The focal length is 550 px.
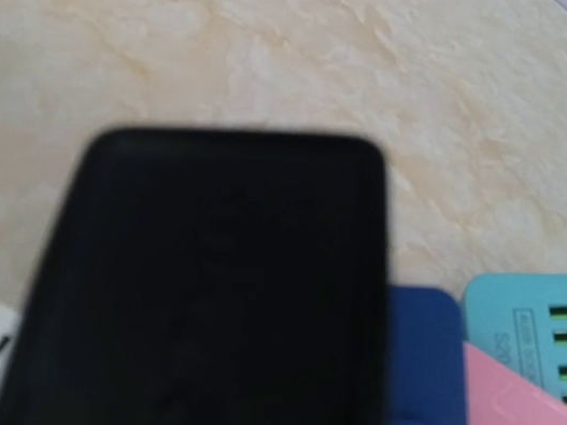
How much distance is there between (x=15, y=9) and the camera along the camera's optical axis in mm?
222

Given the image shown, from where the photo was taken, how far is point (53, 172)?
189 millimetres

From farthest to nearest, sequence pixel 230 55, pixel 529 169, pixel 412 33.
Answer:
1. pixel 412 33
2. pixel 529 169
3. pixel 230 55

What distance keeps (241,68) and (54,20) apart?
0.09 metres

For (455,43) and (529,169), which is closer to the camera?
(529,169)

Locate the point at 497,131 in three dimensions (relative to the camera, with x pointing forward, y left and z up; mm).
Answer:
(284, -115, 43)

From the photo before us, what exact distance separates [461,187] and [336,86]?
7.6 cm

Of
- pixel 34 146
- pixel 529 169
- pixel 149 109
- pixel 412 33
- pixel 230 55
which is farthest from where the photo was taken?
pixel 412 33

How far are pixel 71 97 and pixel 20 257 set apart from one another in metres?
0.07

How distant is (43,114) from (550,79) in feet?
0.99

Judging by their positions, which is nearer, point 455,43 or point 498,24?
point 455,43

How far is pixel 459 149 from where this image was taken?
0.874 ft

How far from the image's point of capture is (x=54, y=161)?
19.1 cm

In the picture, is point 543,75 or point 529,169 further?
point 543,75

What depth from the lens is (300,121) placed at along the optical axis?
0.789 ft

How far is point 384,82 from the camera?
27.4 centimetres

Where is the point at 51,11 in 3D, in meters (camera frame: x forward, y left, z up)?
(0.228, 0.105, 0.091)

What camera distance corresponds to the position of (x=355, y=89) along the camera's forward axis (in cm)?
26.3

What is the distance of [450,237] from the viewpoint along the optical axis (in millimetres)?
234

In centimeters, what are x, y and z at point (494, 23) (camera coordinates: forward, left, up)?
(34.7, -14.3, 12.7)

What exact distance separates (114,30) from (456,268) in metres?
0.18

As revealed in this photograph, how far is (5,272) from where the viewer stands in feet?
0.54

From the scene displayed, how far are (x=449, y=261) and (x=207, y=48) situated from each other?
0.14m
